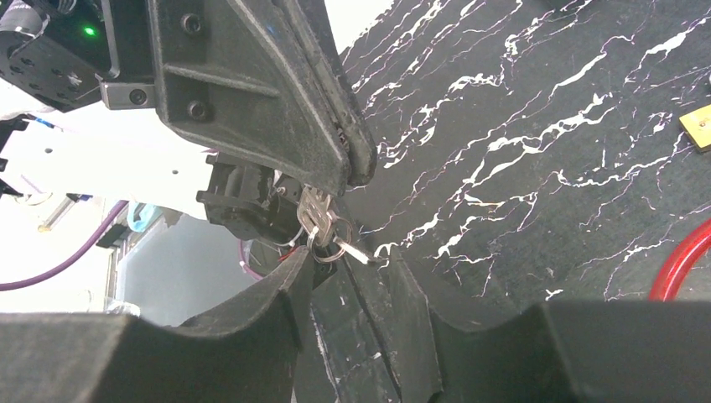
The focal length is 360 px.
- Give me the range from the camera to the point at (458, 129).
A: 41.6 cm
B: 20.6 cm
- A
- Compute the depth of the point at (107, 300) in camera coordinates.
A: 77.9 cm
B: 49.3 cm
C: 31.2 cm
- A
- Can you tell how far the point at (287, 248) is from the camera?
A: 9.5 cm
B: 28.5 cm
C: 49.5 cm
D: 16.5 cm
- C
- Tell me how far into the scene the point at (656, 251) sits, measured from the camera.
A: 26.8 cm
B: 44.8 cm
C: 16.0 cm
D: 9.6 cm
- A
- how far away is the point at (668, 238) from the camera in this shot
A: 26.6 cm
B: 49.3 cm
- A
